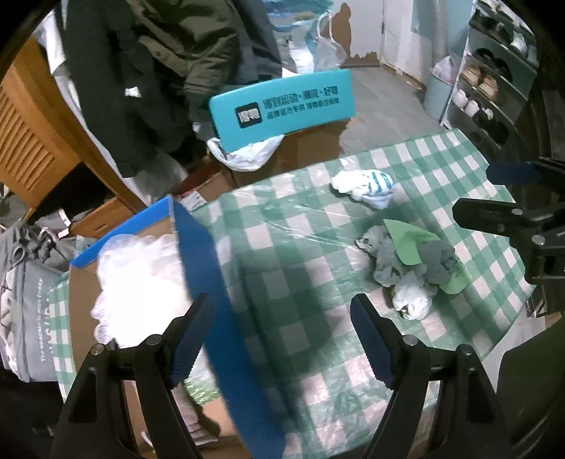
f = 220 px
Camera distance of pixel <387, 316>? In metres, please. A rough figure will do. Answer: 0.24 m.
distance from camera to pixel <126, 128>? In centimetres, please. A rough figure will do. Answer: 35 cm.
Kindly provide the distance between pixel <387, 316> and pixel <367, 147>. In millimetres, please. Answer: 816 mm.
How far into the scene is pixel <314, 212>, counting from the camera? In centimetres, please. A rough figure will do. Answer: 31 cm.
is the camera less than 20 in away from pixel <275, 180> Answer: Yes.
